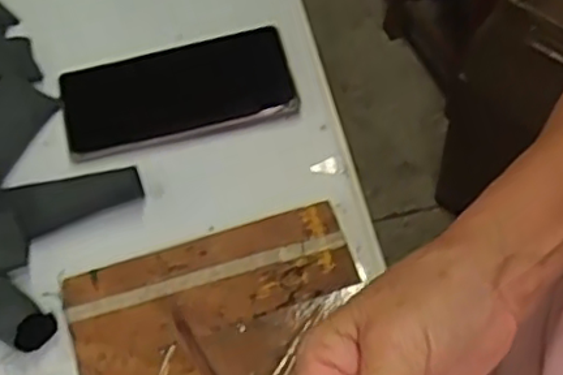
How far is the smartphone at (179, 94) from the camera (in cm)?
52.1
